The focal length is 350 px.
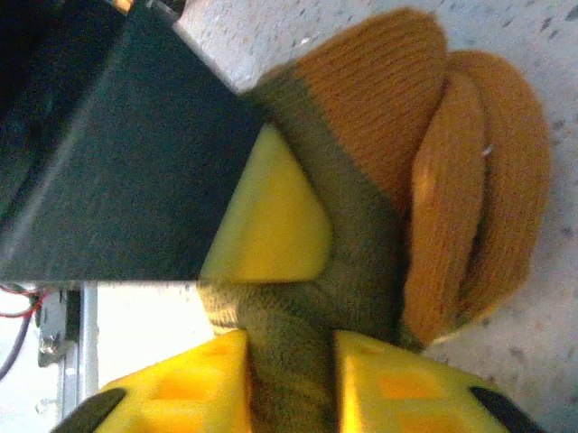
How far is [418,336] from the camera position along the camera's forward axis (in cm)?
8.2

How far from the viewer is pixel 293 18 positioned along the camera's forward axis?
16.8cm

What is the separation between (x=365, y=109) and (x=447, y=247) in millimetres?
34

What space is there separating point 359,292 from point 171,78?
6.3cm

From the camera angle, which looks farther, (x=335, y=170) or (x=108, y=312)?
(x=108, y=312)

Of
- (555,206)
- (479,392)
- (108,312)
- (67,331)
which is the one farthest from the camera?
(67,331)

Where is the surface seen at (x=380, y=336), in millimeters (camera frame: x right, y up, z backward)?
(23, -30, -89)

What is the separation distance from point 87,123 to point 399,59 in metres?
0.06

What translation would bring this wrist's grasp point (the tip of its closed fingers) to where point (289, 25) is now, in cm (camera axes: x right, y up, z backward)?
(-0.2, 12.8, -7.6)

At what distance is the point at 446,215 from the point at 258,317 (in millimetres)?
49

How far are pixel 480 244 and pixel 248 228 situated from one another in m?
0.05

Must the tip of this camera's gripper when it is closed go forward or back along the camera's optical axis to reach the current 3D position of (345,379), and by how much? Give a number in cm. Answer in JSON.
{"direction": "back", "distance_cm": 2.0}

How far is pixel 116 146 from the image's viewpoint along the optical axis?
0.06 m

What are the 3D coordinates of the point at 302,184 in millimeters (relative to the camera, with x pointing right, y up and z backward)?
(3, 8, -82)

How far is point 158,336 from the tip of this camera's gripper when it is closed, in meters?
0.13

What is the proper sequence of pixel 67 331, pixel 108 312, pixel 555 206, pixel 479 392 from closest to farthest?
pixel 479 392 < pixel 555 206 < pixel 108 312 < pixel 67 331

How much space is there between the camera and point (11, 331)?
429 millimetres

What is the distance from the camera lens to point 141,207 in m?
0.06

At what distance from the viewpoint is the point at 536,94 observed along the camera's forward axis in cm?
8.9

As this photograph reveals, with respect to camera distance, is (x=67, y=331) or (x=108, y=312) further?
(x=67, y=331)

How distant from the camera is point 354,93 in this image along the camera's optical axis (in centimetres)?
7.5

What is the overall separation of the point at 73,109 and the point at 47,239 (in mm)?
24

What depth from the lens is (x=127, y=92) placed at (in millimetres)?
64

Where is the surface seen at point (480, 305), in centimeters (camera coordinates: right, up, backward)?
(4.3, -1.9, -7.9)

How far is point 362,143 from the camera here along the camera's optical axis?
7.8 cm

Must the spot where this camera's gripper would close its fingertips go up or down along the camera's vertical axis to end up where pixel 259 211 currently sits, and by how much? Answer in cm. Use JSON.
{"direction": "up", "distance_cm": 3.6}
